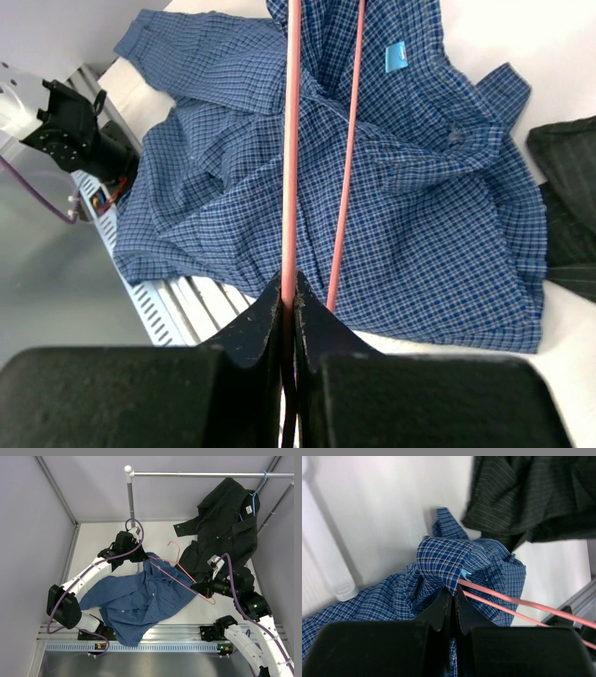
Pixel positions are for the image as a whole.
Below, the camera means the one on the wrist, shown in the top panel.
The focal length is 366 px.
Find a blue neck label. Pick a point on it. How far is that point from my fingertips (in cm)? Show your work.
Where the fingertips would meet: at (288, 276), depth: about 14.9 cm
Blue neck label: at (396, 56), depth: about 31.2 cm
Ahead = object depth - fingertip depth = 31.2 - 14.9 = 16.3 cm
Right of the fingertips: about 8.8 cm
Down from the fingertips: about -16.7 cm
Distance = sqrt(ahead^2 + right^2 + down^2) = sqrt(16.3^2 + 8.8^2 + (-16.7)^2) = 24.9 cm
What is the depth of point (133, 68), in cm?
64.7
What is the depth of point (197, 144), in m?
0.458
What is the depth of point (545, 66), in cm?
36.5
